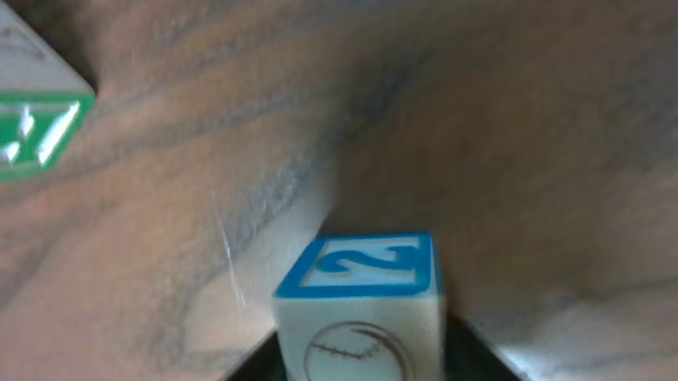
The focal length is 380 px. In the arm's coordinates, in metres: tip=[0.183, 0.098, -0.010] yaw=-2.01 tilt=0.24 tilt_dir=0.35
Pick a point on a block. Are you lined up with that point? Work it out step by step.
Block: at (360, 303)
Where the gripper would land: (367, 345)
Offset right in the picture ≈ 0.003 m
Offset up in the picture ≈ 0.025 m
Picture right, in the arm's axes = (cos(yaw), sin(yaw)) = (cos(-2.01), sin(-2.01)) = (-0.425, -0.905)
Picture up, in the arm's axes = (-sin(yaw), cos(yaw)) = (0.905, -0.425)
Move = offset right × picture right + offset up × picture up = 0.003 × (-0.425, -0.905) + 0.025 × (0.905, -0.425) = (0.021, -0.013) m
Target = tip + move = (0.183, 0.098) + (0.021, -0.013) = (0.204, 0.085) m
Distance to move = √(0.021² + (-0.013)²) = 0.025 m
Lined up (within 0.02 m)? 0.025 ≥ 0.02, so no
